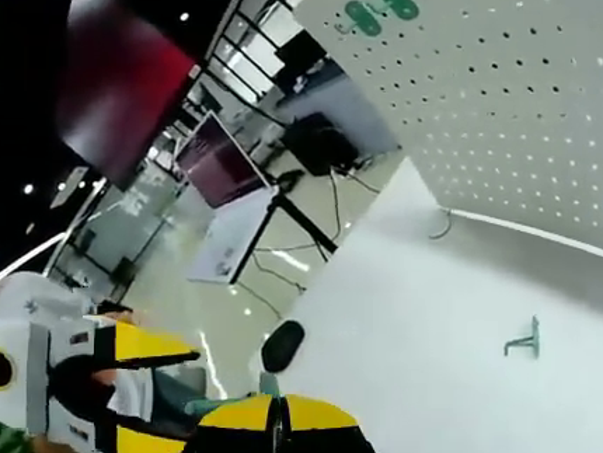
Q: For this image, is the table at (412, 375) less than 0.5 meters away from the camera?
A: yes
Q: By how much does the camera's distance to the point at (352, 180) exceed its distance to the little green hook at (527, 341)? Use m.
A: 2.21
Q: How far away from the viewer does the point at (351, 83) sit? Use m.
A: 1.91
